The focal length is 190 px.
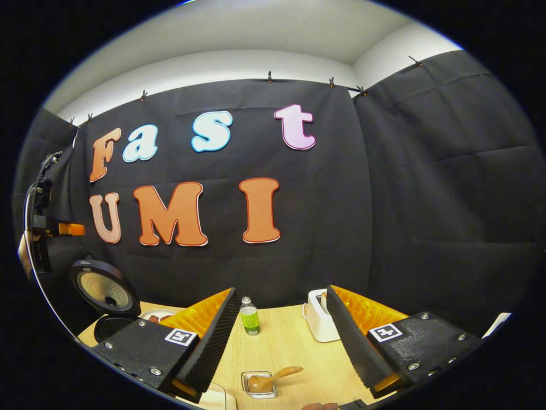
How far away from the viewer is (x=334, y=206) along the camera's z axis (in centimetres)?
78.7

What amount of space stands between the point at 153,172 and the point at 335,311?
865 mm

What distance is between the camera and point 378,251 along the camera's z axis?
738mm

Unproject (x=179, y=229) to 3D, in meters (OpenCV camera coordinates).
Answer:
(-0.403, 0.118, 0.702)

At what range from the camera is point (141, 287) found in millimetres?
678

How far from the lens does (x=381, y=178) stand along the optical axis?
0.74 meters

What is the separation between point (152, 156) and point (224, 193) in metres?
0.42

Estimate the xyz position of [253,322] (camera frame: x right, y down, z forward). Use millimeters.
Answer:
(-72, 451, 495)

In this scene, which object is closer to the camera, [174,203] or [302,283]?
[174,203]

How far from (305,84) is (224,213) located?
876 mm

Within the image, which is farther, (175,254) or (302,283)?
(302,283)

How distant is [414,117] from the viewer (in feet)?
1.66

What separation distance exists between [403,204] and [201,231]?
86.7 centimetres

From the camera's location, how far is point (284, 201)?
769 millimetres

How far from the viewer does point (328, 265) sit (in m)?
0.78

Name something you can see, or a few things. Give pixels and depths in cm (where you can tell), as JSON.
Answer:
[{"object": "green bottle", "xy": [249, 316], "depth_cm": 49.1}, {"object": "white toaster", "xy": [319, 322], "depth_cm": 41.9}, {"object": "small clear square chopstick holder", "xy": [257, 383]}]

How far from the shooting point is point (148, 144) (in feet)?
2.23
